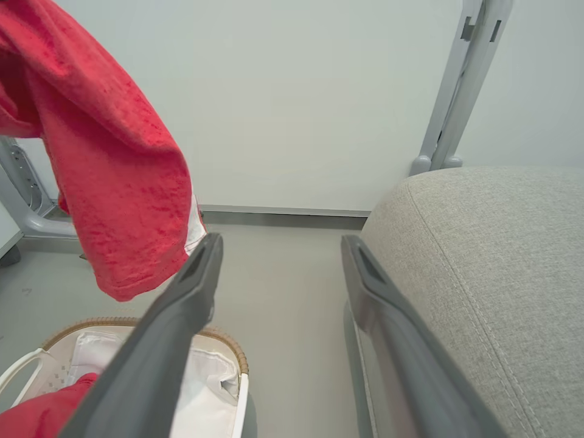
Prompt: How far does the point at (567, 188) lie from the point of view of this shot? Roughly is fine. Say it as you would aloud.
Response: Three hundred forty-seven millimetres

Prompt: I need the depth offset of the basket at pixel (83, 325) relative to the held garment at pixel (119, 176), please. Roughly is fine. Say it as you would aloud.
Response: Two hundred two millimetres

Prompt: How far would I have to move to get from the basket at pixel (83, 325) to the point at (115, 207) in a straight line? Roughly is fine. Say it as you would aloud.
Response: Three hundred thirteen millimetres

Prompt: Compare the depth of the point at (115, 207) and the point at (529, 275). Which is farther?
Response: The point at (529, 275)

